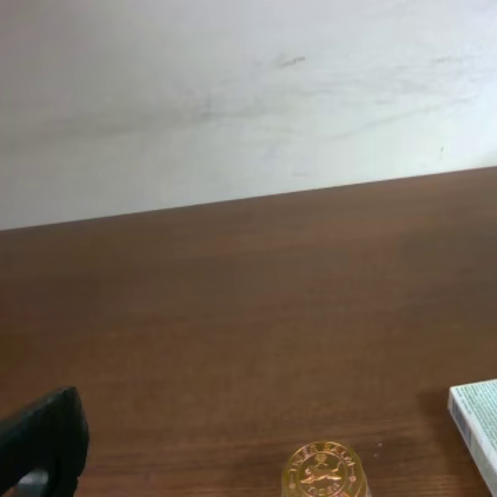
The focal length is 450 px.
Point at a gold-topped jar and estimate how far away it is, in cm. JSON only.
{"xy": [325, 468], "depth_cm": 20.7}
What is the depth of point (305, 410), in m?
0.30
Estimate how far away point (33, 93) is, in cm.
56.4
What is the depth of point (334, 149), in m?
0.59
